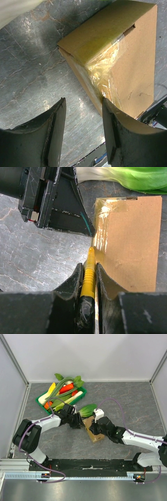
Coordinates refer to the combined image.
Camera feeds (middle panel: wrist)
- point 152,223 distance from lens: 17.8cm
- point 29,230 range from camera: 31.2cm
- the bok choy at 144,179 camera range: 17.8cm
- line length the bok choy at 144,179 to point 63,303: 19.8cm
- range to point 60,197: 15.9cm
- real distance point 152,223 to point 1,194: 36.2cm
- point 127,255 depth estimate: 18.6cm
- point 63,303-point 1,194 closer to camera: point 63,303
